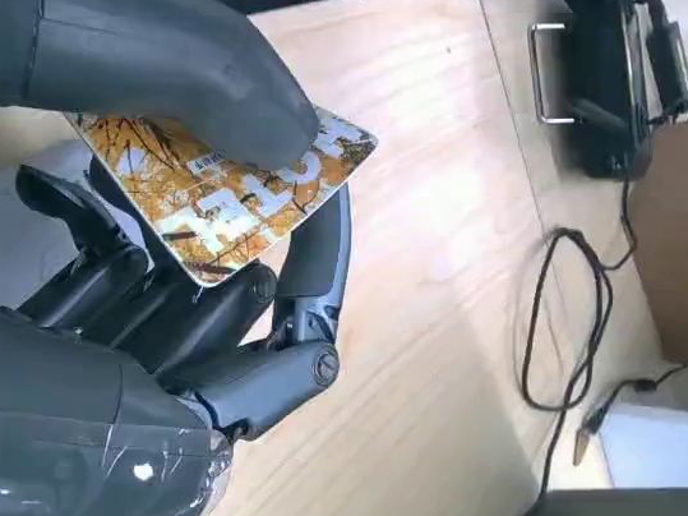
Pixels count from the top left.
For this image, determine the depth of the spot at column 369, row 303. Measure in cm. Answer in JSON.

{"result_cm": 32.7}

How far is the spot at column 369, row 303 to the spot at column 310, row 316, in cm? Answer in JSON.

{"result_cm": 19.4}

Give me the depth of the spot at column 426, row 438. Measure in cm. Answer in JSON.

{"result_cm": 35.8}

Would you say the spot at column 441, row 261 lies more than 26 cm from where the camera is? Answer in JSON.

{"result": true}

